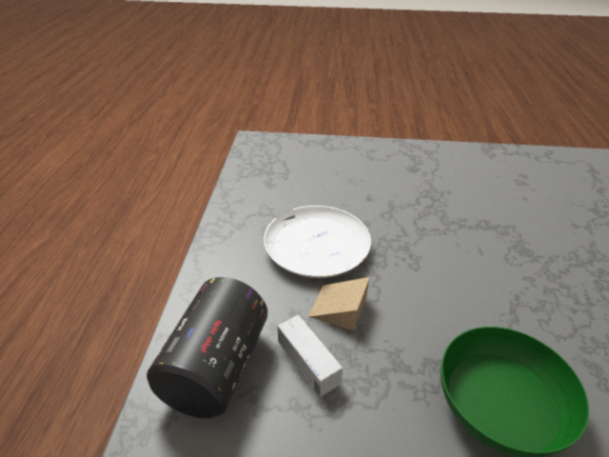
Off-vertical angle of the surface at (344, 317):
0°
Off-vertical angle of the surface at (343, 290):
57°
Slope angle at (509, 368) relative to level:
0°
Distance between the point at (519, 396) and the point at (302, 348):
20 cm
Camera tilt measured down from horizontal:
40°
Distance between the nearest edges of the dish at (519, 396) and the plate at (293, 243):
14 cm
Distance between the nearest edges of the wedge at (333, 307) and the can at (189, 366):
5 cm
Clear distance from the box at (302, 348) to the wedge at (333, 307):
2 cm
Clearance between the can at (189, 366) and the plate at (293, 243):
8 cm
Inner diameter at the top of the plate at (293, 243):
13 cm
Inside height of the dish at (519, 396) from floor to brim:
3 cm
